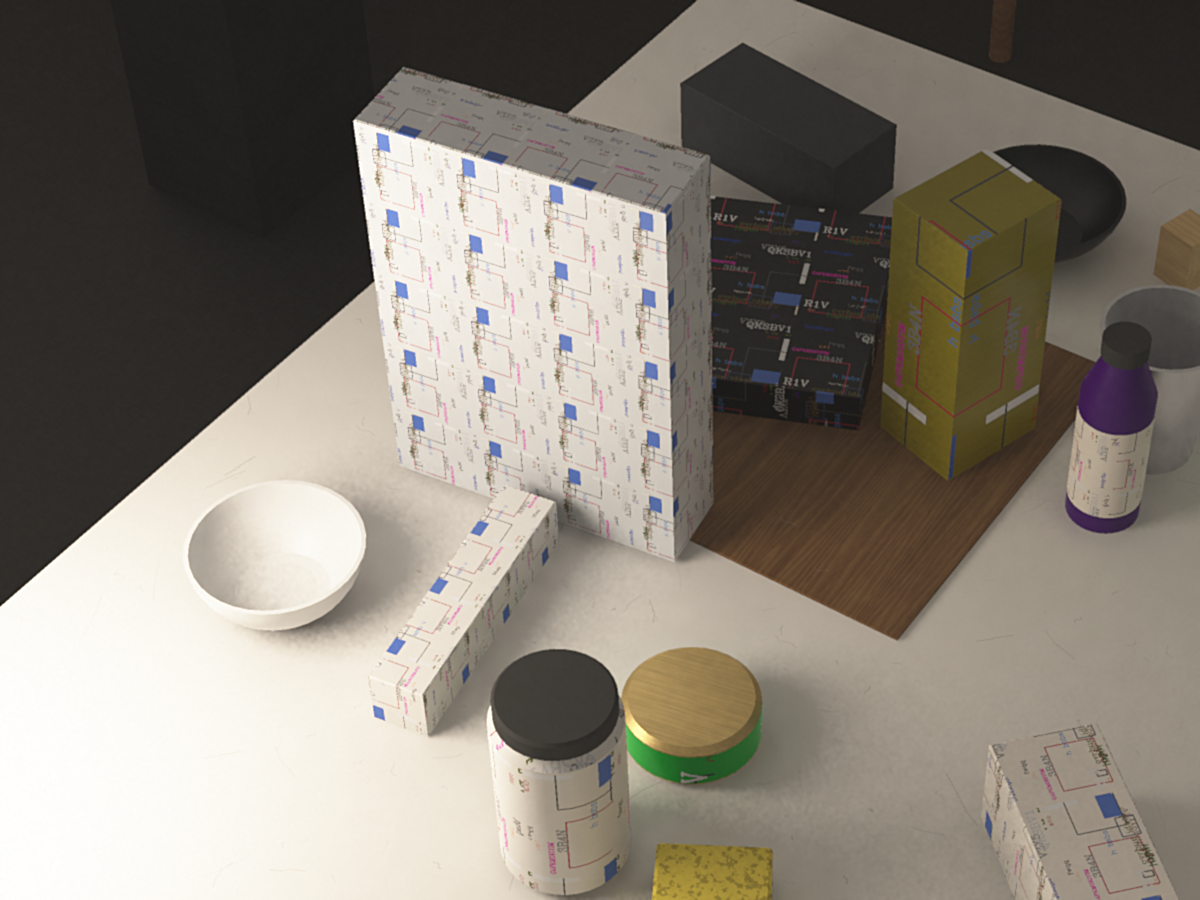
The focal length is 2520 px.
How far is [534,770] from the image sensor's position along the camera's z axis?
1372 millimetres

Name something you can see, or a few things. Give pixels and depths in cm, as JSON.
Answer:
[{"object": "bowl", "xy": [275, 553], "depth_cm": 165.0}, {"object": "box", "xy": [787, 133], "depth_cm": 185.2}]

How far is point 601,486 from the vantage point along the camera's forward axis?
1.62 metres

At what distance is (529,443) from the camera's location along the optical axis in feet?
5.33

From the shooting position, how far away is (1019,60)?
10.604 ft

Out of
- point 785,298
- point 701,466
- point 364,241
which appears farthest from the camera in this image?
point 364,241

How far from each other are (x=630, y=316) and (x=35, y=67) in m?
2.00

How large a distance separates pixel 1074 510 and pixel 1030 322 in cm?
12.7

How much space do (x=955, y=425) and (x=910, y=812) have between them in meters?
0.28

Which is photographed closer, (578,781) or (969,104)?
(578,781)

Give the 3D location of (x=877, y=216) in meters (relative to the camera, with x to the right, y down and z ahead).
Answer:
(0.201, -0.169, 1.824)

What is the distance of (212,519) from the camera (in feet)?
5.34

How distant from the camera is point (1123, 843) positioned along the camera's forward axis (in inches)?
54.49

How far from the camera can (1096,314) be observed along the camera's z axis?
179.2 centimetres

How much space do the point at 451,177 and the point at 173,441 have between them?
1367 mm

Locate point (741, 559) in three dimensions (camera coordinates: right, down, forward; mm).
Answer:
(92, 71, 1634)

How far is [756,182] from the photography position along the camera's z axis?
1.90 m

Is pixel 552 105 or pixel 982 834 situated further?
pixel 552 105
